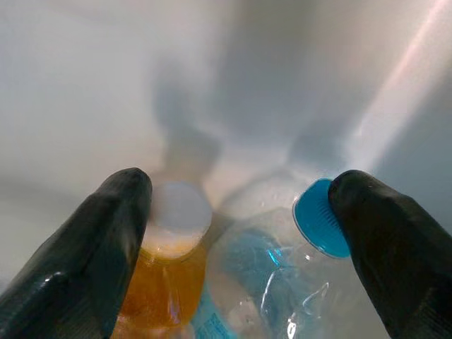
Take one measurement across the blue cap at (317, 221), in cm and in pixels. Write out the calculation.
Actual size: about 2.4 cm
Endpoints: (309, 186), (326, 254)
Size in pixels = sqrt((326 - 309)^2 + (254 - 186)^2) = 70 px
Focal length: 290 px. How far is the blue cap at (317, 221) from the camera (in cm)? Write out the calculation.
Distance from the camera = focal length * actual size / size in pixels = 290 * 2.4 / 70 = 9.9 cm
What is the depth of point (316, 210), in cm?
10.1
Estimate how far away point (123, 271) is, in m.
0.072
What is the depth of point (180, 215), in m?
0.106
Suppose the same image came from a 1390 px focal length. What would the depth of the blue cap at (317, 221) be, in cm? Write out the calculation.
Distance from the camera = focal length * actual size / size in pixels = 1390 * 2.4 / 70 = 47.7 cm
